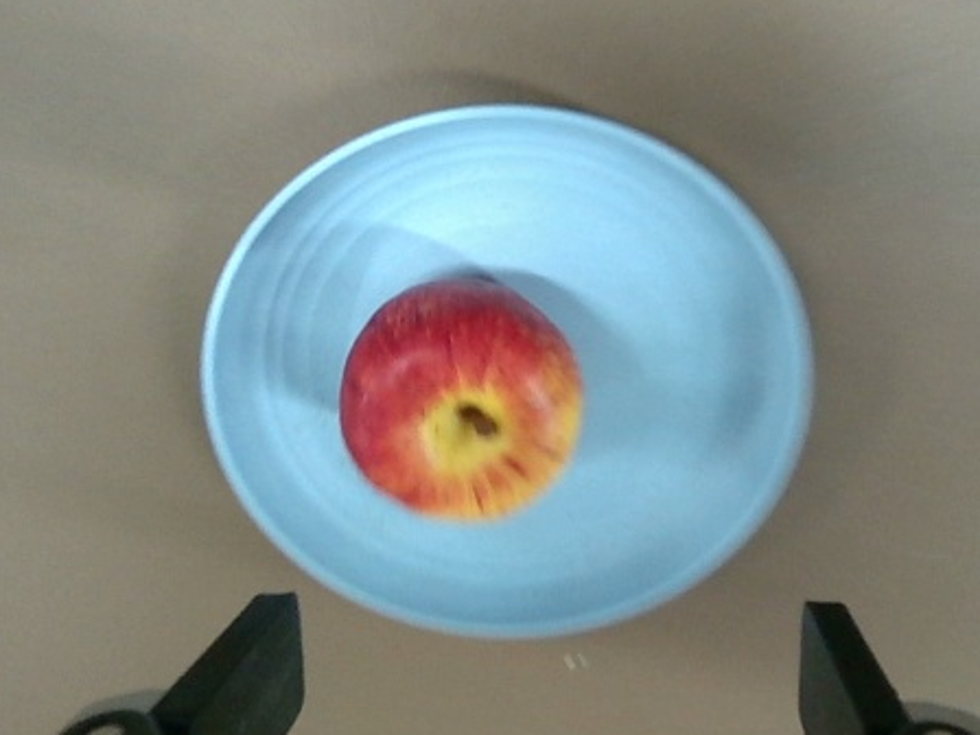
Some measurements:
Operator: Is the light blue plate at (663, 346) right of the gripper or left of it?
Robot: I'd say right.
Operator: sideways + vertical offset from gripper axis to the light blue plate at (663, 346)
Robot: Shift 3.0 cm right and 4.5 cm up.
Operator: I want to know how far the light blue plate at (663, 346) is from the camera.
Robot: Around 30.0 cm.
